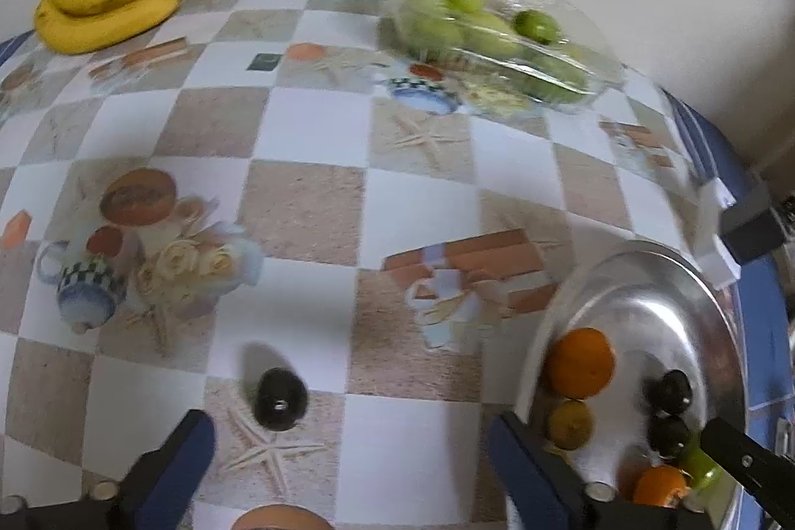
Q1. If the photo were rotated 180 degrees, would the dark round fruit at (279, 408) be to the right or left of the green fruit at (536, 25)?
A1. right

Q2. If rows were numbered upward starting from the bottom edge, which of the green fruit at (536, 25) or the dark round fruit at (279, 408) would be in a higher-numbered row?
A2. the green fruit

Q3. Counting pixel columns from the left edge, does the green fruit at (536, 25) sit in a higher-numbered column than the dark round fruit at (279, 408)?
A3. yes

Q4. Would an on-camera flash light the dark round fruit at (279, 408) less strongly than the green fruit at (536, 25)?
A4. no

